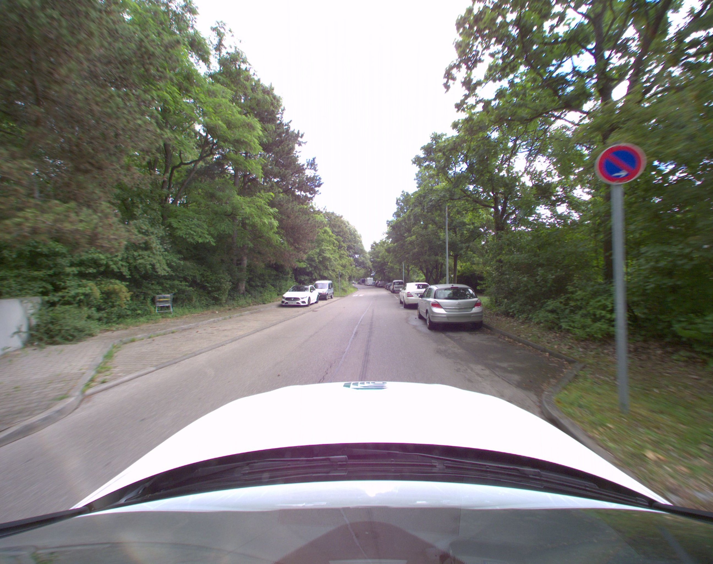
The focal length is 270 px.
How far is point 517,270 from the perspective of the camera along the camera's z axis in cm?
808

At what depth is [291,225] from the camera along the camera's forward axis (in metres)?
16.9

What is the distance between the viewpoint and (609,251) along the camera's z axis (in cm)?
578

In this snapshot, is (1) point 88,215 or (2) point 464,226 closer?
(1) point 88,215

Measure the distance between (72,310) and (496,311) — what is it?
43.9 feet

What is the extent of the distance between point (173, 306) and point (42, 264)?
4.94 m

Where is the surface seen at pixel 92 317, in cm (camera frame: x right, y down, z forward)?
(-782, 105, 774)

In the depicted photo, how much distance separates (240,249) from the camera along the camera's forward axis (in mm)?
15791

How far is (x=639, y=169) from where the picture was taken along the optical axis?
275 cm

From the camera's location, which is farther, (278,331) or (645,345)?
(278,331)

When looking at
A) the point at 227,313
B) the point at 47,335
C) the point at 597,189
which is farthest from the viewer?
the point at 227,313

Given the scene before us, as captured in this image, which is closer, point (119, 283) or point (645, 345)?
point (645, 345)

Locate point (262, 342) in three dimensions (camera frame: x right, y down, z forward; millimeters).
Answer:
(-2595, 1609, 6988)

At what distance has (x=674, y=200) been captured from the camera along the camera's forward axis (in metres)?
3.62

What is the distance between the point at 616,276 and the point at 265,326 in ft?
32.3

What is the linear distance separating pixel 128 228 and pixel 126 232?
0.68 ft

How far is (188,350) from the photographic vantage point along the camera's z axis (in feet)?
19.6

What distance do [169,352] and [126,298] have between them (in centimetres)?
494

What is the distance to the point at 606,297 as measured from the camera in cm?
564

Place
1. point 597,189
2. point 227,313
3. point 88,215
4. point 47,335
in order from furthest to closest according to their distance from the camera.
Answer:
point 227,313 → point 47,335 → point 597,189 → point 88,215

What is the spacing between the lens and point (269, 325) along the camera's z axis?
387 inches

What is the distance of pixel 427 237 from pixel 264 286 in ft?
49.7

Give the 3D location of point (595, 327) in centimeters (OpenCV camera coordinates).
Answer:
(476, 94, 543)
